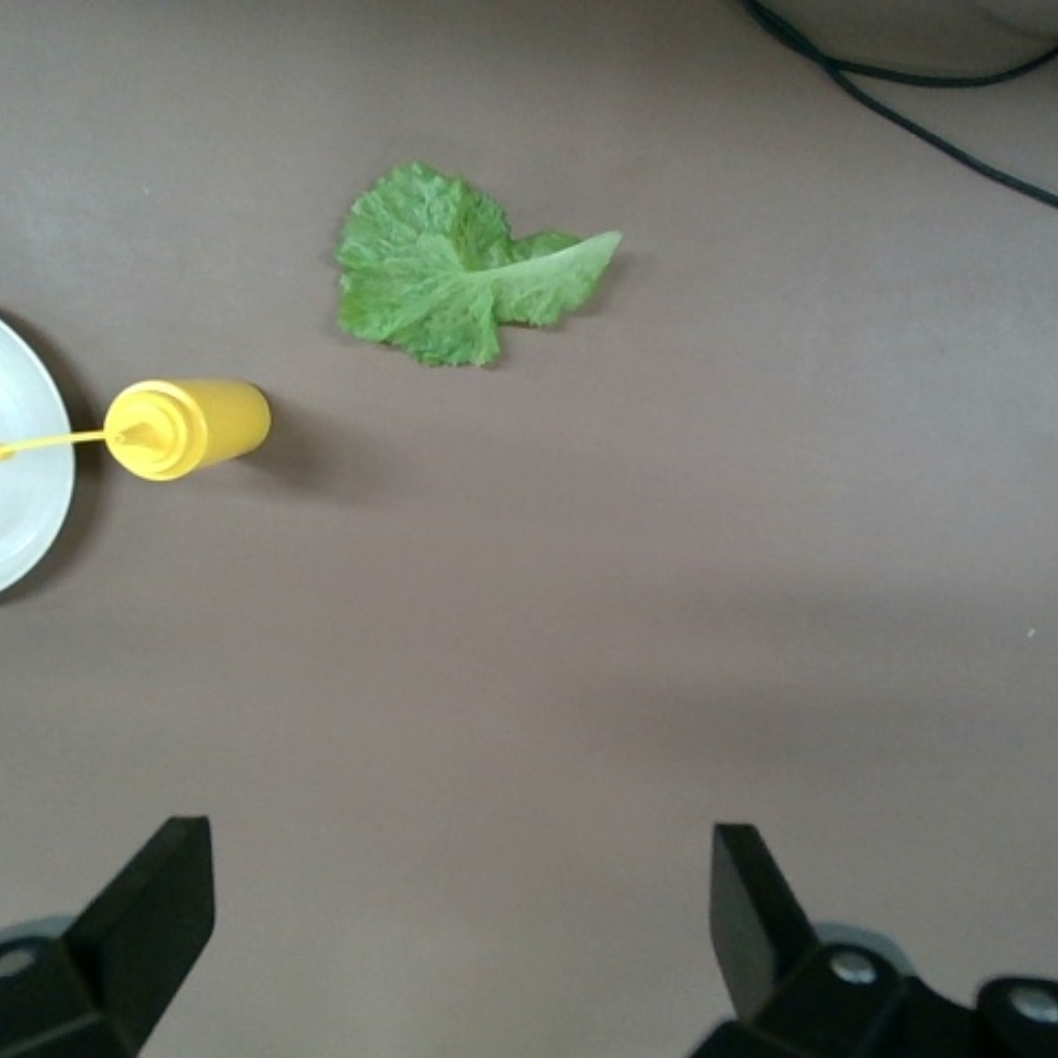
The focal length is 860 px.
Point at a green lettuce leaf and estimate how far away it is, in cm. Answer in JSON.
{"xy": [435, 276], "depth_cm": 51.5}
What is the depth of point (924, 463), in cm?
56.6
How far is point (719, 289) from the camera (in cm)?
54.1
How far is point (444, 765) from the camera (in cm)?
58.9
